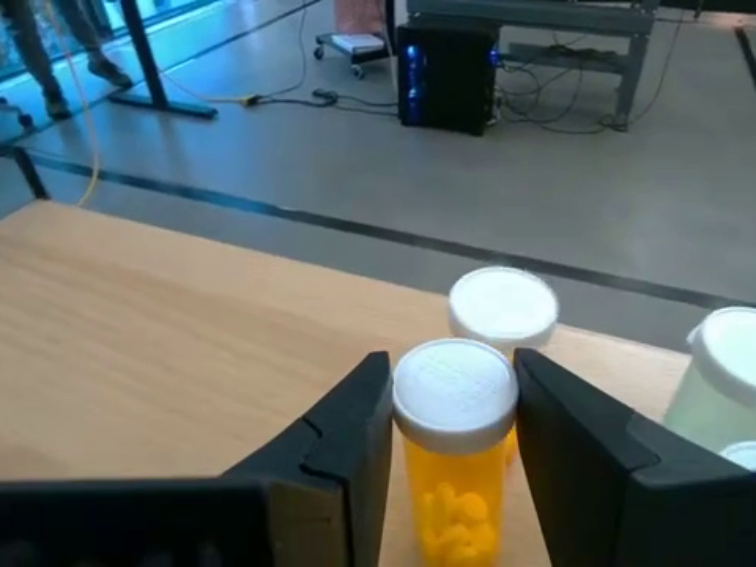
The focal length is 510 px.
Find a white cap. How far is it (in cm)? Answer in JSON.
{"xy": [455, 385], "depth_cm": 9.9}
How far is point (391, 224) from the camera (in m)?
1.988
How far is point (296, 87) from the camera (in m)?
3.027
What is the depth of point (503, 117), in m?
2.724
